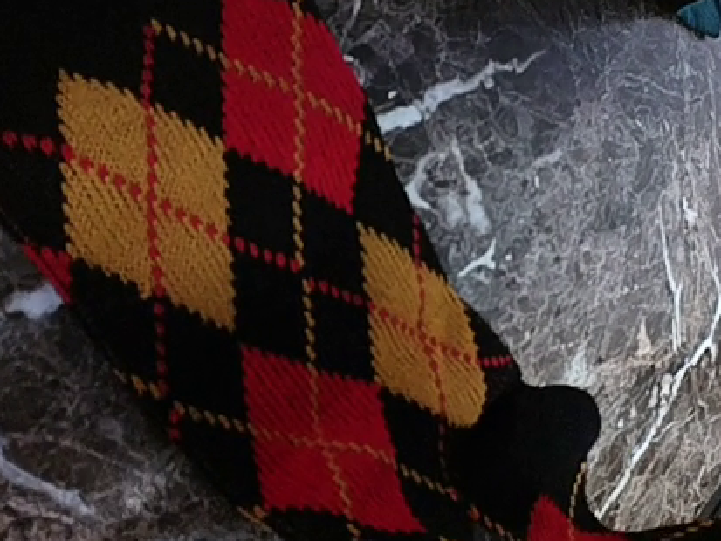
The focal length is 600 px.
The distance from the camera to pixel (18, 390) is 94 mm.
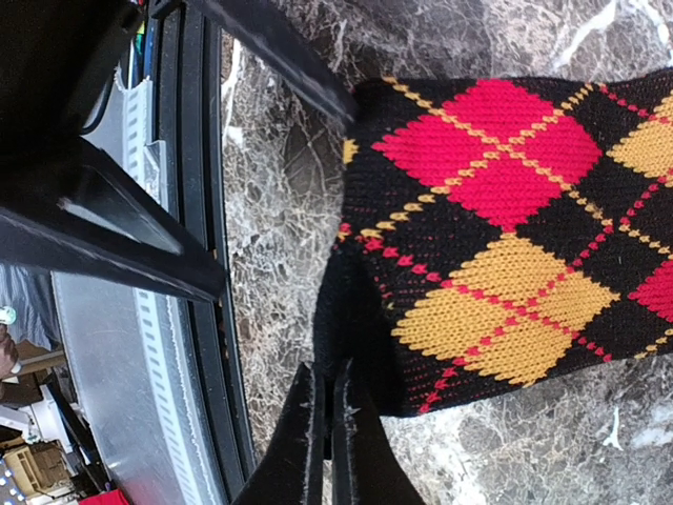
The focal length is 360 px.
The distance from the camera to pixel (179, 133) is 201 mm.
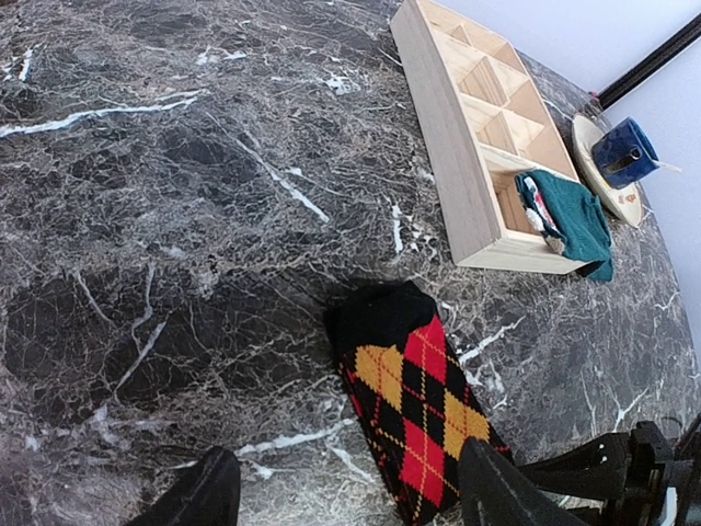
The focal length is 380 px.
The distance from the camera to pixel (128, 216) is 193 mm.
